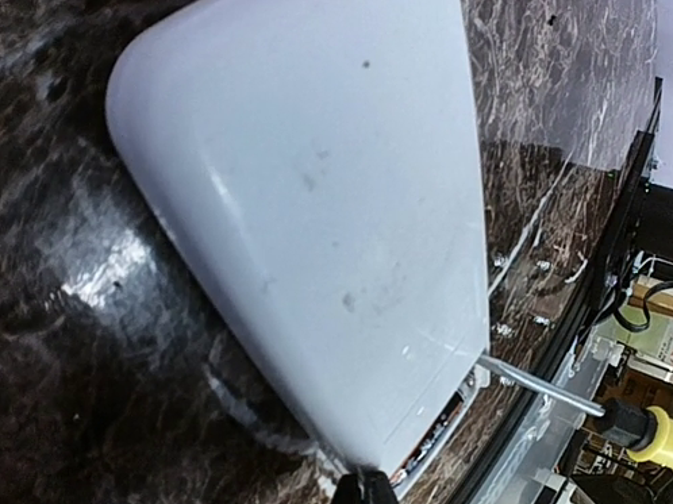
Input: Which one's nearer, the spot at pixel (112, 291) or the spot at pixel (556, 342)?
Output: spot at pixel (112, 291)
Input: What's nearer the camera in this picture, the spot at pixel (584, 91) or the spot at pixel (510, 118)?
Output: spot at pixel (510, 118)
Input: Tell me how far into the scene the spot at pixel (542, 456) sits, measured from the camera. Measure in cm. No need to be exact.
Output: 43
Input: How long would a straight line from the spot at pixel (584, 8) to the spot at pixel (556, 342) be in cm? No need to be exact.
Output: 21
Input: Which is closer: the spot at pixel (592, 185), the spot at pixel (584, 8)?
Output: spot at pixel (584, 8)
